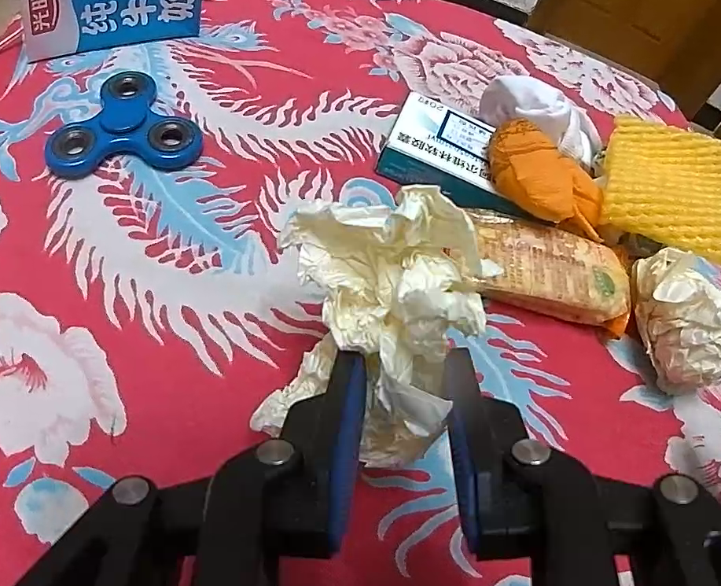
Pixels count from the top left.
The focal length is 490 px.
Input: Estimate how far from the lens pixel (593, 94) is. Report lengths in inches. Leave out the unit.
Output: 13.4
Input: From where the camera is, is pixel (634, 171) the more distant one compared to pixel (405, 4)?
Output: no
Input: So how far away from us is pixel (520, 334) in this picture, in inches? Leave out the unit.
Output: 7.7
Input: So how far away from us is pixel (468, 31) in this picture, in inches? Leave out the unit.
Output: 13.2
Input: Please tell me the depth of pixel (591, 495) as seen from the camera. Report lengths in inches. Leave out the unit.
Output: 2.6
